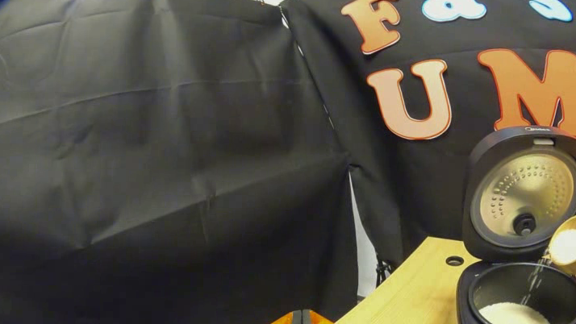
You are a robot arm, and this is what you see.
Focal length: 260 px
- Checking: how far is the tabletop located at (406, 314) from my camera right now?
(A) 44.1 cm (B) 28.1 cm
- (A)
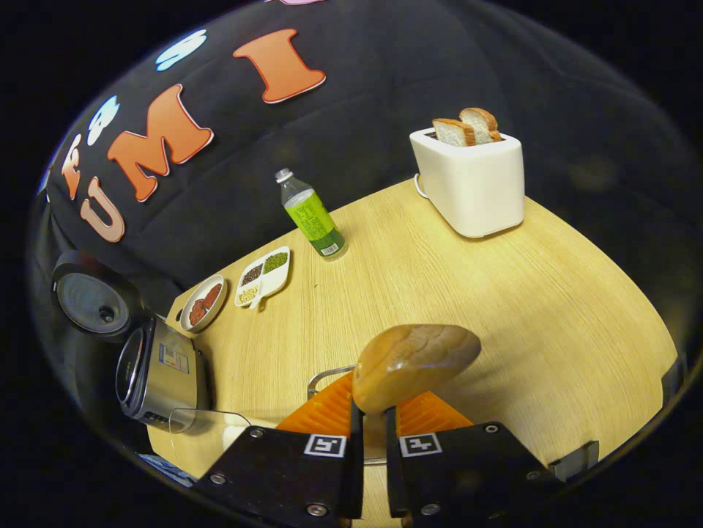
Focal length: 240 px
- Checking: how far is the white toaster located at (474, 180) from my camera right now?
(A) 24.1 cm (B) 13.0 cm (C) 44.6 cm
- (A)
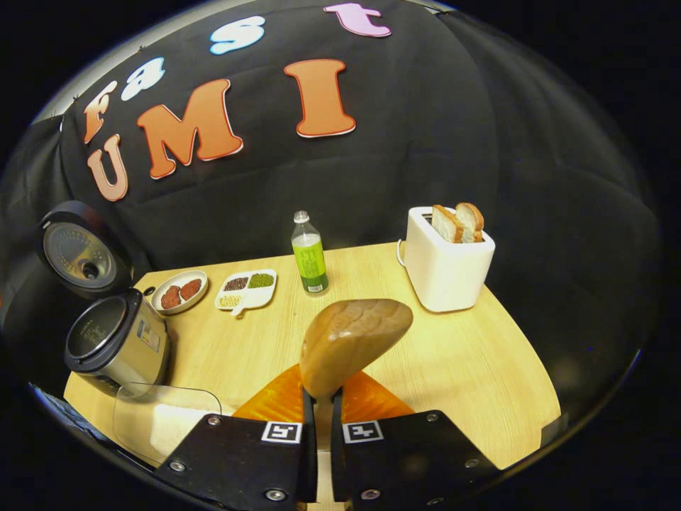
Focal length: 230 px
- Checking: how far is the round plate located at (180, 291) from my camera right now?
(A) 54.7 cm (B) 128.6 cm (C) 83.9 cm
- (A)
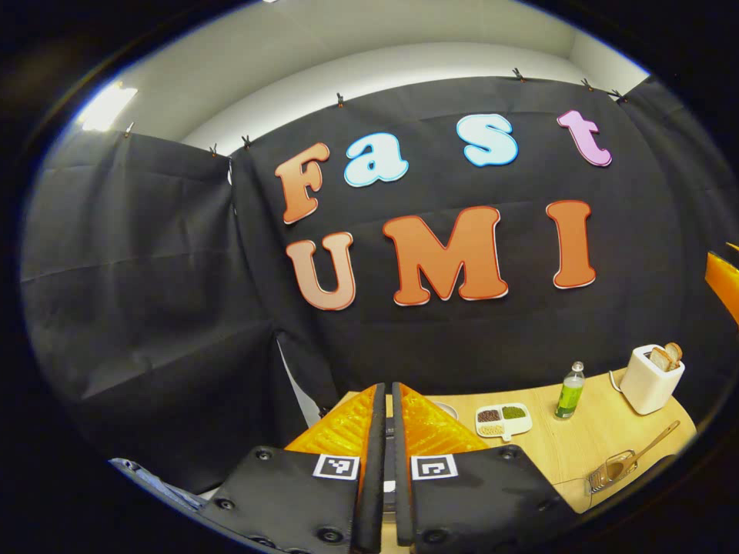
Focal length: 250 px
- Checking: how far is pixel (218, 199) from my camera right now?
(A) 47.0 cm (B) 100.6 cm
- (B)
